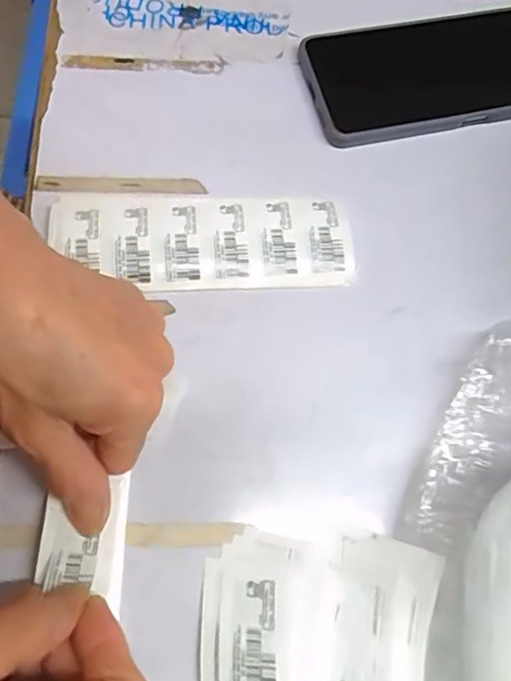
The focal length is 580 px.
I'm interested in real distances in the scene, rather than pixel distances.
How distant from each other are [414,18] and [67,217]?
0.828ft

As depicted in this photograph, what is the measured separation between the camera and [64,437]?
0.727 feet

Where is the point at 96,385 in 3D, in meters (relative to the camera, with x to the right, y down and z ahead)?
(-0.057, 0.015, 0.209)

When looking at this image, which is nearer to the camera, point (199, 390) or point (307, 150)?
point (199, 390)

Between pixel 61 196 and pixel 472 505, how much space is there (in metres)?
0.25

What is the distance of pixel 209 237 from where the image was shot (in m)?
0.30

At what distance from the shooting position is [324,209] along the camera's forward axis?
310 millimetres

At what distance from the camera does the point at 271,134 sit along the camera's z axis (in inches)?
13.03

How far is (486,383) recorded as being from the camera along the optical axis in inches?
10.92

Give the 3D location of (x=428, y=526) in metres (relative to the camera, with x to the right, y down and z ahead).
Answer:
(0.075, 0.079, 0.267)

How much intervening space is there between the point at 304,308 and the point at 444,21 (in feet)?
0.72

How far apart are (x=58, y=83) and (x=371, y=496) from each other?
28.7 cm

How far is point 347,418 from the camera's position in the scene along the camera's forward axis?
292 millimetres

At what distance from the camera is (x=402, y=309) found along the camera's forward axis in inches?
12.05

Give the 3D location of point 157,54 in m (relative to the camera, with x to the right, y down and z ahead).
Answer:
(-0.061, -0.176, 0.335)

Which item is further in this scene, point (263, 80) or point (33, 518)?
point (263, 80)

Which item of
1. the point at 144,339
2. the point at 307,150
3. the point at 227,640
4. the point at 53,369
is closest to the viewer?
the point at 53,369

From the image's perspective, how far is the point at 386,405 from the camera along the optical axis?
29.4 centimetres

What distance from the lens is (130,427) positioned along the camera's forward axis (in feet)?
0.72

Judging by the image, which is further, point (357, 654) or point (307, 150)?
point (307, 150)

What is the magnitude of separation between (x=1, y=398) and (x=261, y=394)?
0.13 metres

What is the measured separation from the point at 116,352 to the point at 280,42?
0.24 meters

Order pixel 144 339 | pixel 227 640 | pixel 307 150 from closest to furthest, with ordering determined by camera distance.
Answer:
pixel 144 339 → pixel 227 640 → pixel 307 150
